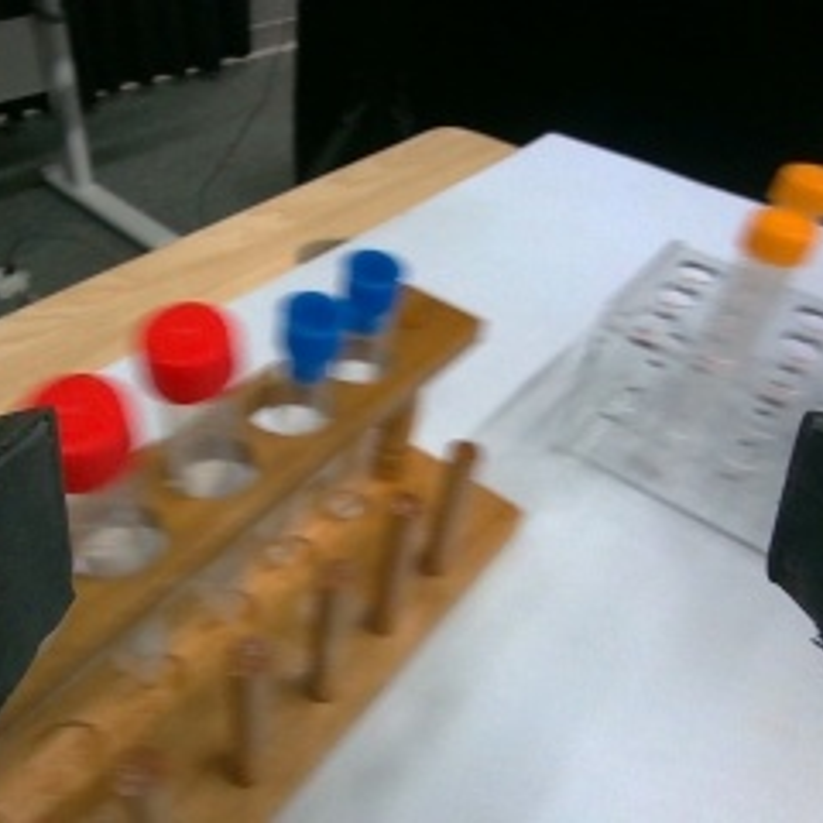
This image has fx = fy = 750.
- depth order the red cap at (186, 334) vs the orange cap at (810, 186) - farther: the orange cap
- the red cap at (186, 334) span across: 0.017 m
